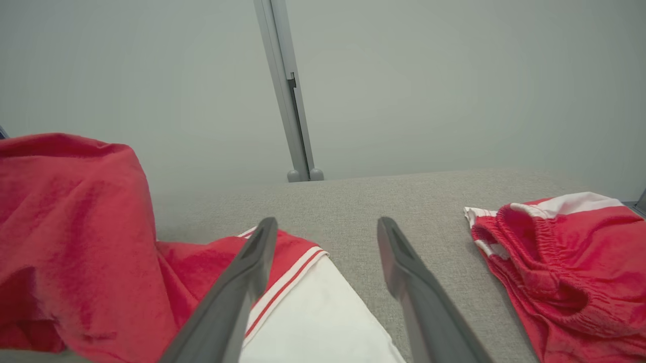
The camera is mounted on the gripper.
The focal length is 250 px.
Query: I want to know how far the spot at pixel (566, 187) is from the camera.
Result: approximately 321 millimeters
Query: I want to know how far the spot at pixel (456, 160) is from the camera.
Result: approximately 683 millimeters
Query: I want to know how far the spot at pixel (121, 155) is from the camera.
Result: approximately 239 millimeters
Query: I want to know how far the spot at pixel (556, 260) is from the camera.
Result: approximately 182 millimeters
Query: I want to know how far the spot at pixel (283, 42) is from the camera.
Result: approximately 579 millimeters
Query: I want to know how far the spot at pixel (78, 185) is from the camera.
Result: approximately 202 millimeters
